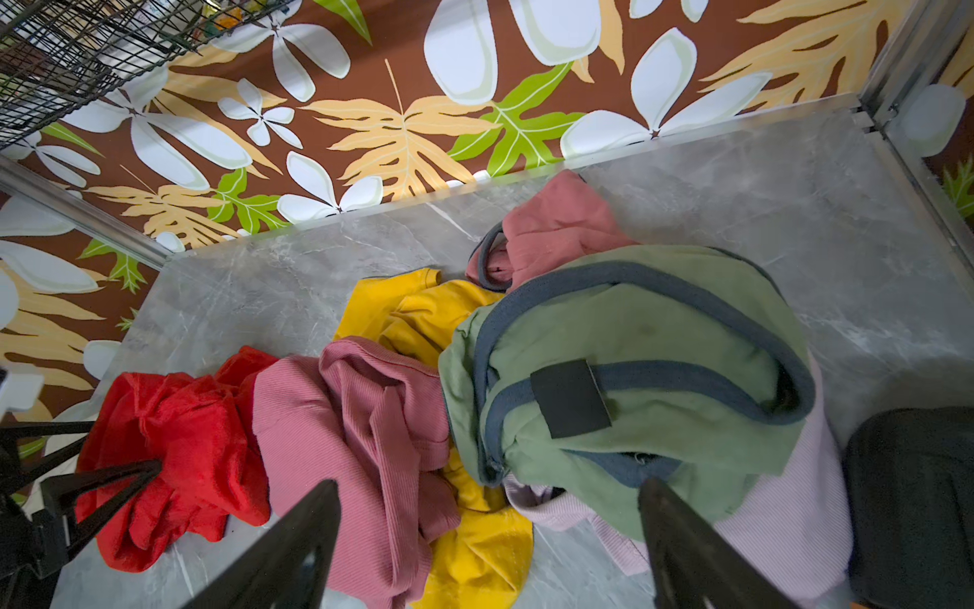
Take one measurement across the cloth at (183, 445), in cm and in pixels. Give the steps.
True size ≈ 17.6 cm
Endpoints: (168, 375), (204, 537)
Size in pixels = √((204 − 168)² + (537 − 375)²) = 166 px
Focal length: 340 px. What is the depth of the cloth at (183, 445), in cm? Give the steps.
Depth = focal length × true size ÷ size in pixels = 340 × 17.6 ÷ 166 = 36.0 cm
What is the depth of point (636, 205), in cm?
38.6
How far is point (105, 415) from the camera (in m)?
0.35
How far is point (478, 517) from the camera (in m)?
0.28
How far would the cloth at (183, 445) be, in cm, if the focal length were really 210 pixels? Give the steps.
Depth = focal length × true size ÷ size in pixels = 210 × 17.6 ÷ 166 = 22.3 cm
